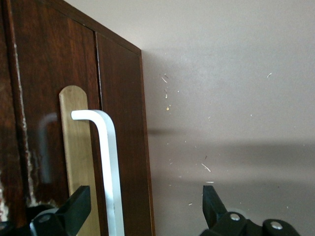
- Which is nearer in depth, the point at 260,71 or the white bar handle located at 109,162? Tell me briefly.
- The white bar handle located at 109,162 is closest.
- Which is closest to the camera between the point at 269,142 and the point at 39,123? Tell me briefly.
- That would be the point at 39,123.
- Between the point at 27,217 and the point at 106,48, what's closest to the camera? Tell me briefly.
- I'd say the point at 27,217.
